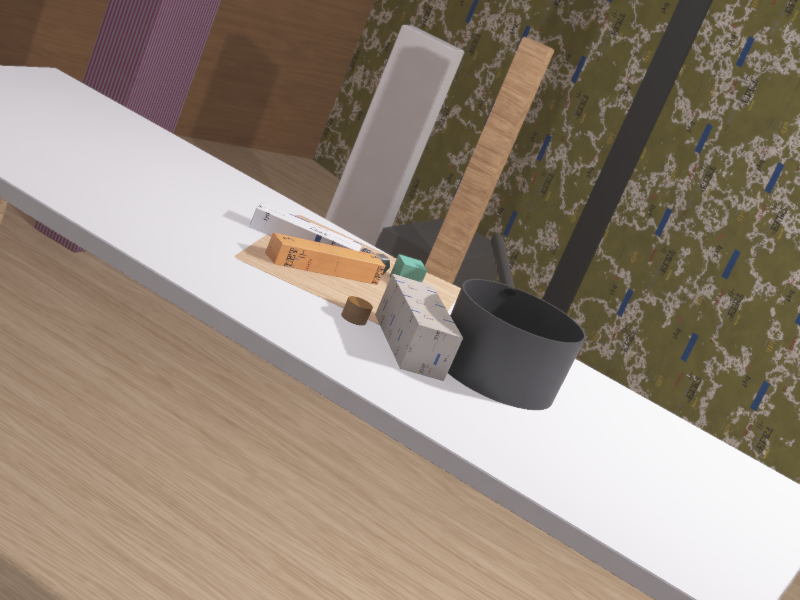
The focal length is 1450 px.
> Tell me which of the pot at pixel (510, 350) and the box at pixel (296, 227) is more distant from the lens.
the box
> Pixel (604, 493): more than 1.1 meters from the lens or not? Answer yes or no.
yes
> Is pixel (447, 296) or pixel (429, 328) the nearer one?
pixel (429, 328)
